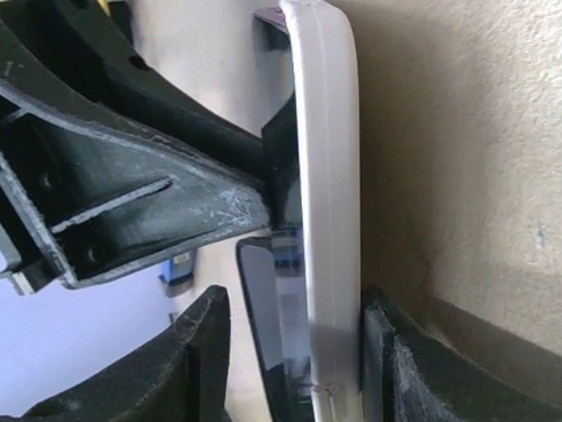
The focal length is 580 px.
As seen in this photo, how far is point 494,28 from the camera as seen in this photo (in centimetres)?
10.3

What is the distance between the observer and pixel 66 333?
2.687ft

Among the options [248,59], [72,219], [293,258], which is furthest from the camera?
[248,59]

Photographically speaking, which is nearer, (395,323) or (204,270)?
(395,323)

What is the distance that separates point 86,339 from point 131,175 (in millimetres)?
708

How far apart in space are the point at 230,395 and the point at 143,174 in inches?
14.49

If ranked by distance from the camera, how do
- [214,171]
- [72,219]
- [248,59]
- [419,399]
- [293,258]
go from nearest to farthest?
[419,399], [293,258], [214,171], [72,219], [248,59]

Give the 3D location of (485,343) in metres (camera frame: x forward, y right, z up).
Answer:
(0.126, 0.045, -0.030)

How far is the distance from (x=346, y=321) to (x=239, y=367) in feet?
1.006

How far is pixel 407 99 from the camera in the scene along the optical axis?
0.135m

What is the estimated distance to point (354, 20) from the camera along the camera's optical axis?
152 mm

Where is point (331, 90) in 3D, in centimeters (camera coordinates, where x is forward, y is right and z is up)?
(12.6, 1.1, 2.6)

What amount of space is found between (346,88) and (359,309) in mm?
52

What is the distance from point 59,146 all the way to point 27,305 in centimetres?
67.3

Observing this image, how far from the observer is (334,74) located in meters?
0.126

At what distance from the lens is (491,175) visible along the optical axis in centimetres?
11.3

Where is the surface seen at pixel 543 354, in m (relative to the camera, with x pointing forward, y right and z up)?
(0.109, 0.051, -0.028)

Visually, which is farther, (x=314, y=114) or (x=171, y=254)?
(x=171, y=254)

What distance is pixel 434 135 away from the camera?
5.06 inches

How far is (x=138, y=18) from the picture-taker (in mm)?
514

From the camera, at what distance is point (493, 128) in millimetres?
109

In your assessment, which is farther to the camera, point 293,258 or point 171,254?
point 171,254

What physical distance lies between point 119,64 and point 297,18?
0.102m
